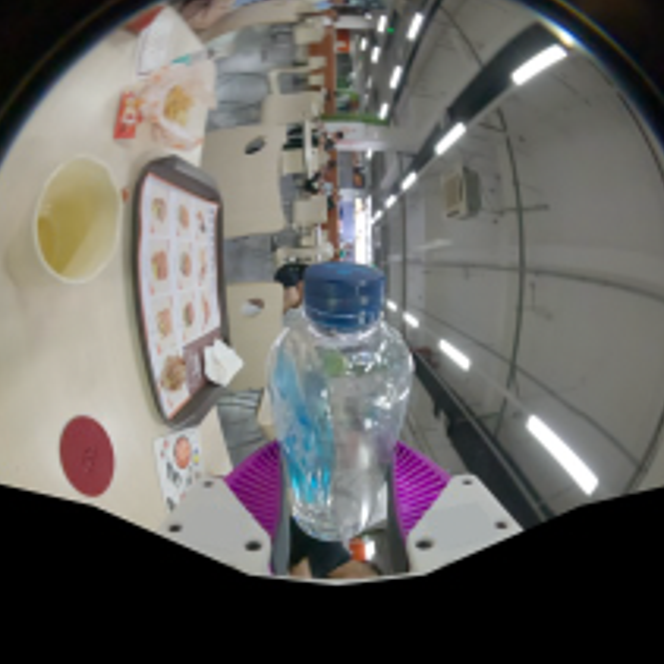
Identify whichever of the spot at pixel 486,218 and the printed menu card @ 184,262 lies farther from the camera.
spot at pixel 486,218
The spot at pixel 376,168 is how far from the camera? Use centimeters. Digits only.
694.6
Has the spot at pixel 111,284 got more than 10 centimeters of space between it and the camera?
Yes.
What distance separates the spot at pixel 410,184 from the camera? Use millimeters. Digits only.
5516
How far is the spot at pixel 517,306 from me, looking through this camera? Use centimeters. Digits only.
310.7
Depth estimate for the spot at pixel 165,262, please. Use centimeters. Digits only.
35.0
